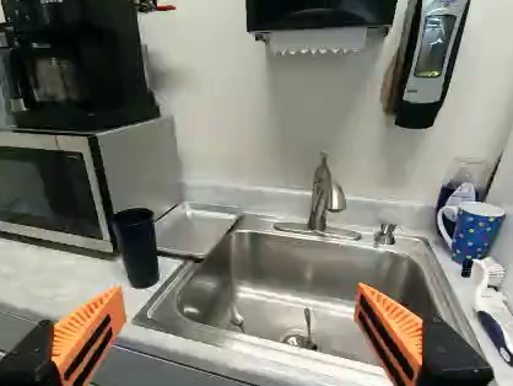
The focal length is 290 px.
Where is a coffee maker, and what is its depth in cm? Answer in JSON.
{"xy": [69, 41], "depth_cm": 68.6}
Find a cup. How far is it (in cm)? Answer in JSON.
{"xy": [134, 225], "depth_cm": 60.1}
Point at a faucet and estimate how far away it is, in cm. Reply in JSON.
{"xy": [330, 198], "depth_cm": 66.4}
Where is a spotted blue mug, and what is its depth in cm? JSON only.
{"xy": [478, 225], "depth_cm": 67.6}
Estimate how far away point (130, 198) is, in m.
0.770
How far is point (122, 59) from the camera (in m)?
0.715
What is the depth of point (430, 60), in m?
0.657
